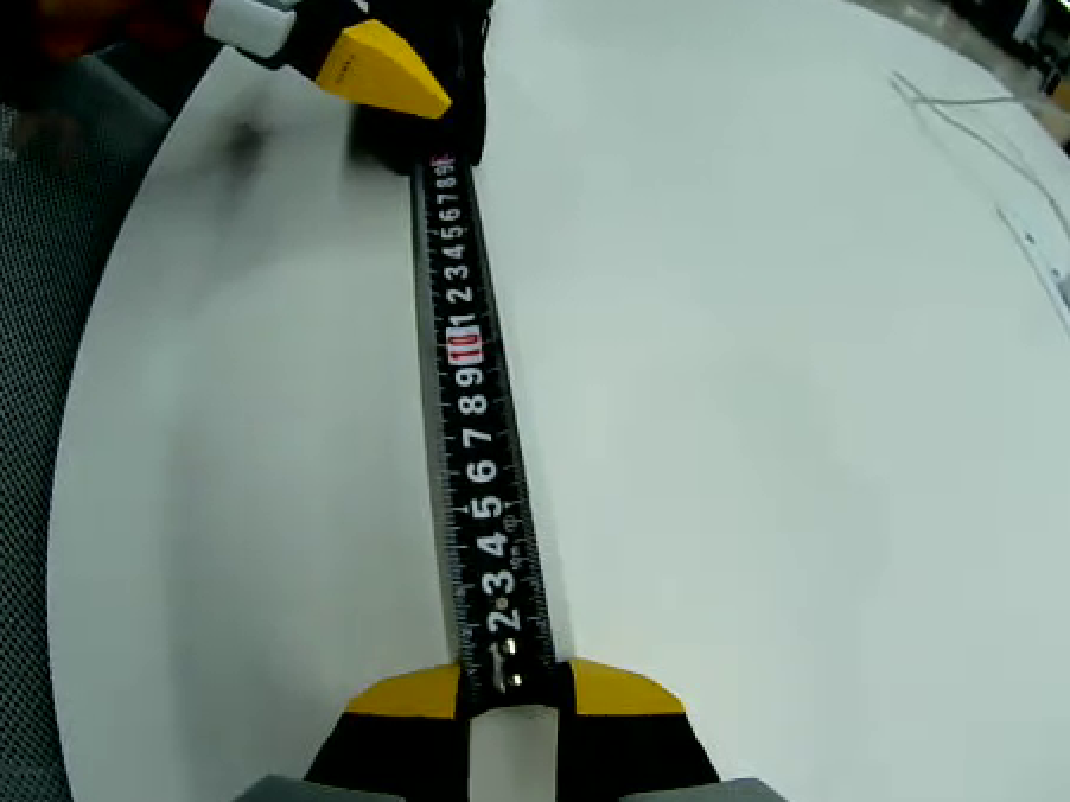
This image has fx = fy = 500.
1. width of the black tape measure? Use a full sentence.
The estimated width of the black tape measure is 2.2 cm.
